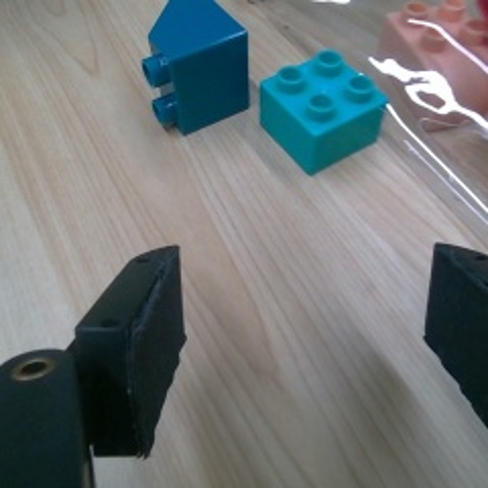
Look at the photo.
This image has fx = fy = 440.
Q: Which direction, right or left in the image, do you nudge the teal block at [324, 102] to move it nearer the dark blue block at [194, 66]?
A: left
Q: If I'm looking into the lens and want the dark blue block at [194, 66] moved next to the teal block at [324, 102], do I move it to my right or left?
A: left
